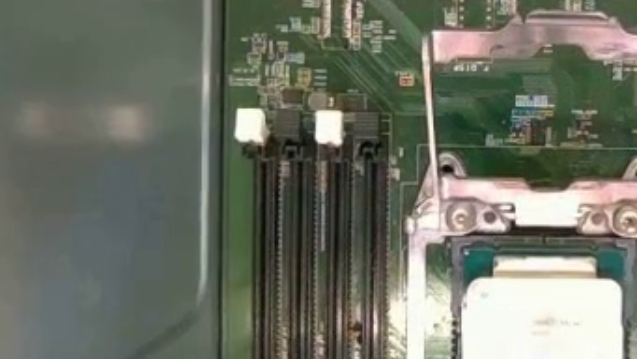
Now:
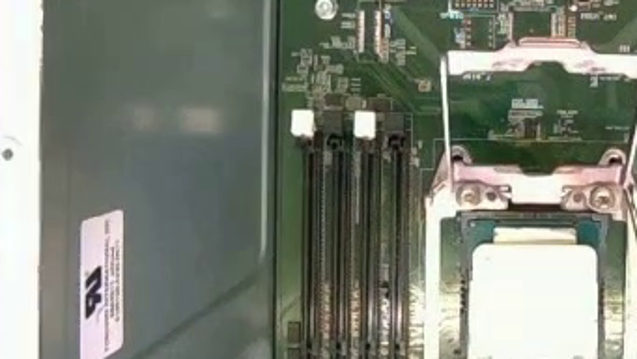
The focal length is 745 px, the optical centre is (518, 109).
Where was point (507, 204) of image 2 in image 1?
[509, 227]
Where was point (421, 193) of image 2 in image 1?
[401, 213]
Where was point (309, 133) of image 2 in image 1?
[258, 138]
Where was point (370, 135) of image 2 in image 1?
[337, 140]
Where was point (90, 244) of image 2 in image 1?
out of view
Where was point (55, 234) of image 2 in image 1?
out of view
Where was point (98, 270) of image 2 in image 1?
out of view
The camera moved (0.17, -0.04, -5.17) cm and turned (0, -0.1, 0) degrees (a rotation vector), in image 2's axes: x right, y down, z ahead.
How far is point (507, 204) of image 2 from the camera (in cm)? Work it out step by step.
Match in image 1: (509, 227)
Lens distortion: small
Corrected for the turn = (509, 227) rotated by (0, 0.1, 0) degrees = (510, 227)
Shift in y = 227 - 204 = 23 px
Pixels from centre = 227 - 109 = 118 px
Depth = (focal length * move down - pixels from centre * move ahead) / shift = (745 * (-0.04) - 118 * (-5.17)) / 23 = (-29.8 - (-610.06)) / 23 = 580.26 / 23 = 25.2 cm
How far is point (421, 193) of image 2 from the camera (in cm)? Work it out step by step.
Match in image 1: (401, 213)
Lens distortion: small
Corrected for the turn = (401, 213) rotated by (0, 0.1, 0) degrees = (402, 213)
Shift in y = 213 - 193 = 20 px
Pixels from centre = 213 - 109 = 104 px
Depth = (focal length * move down - pixels from centre * move ahead) / shift = (745 * (-0.04) - 104 * (-5.17)) / 20 = (-29.8 - (-537.68)) / 20 = 507.88 / 20 = 25.4 cm
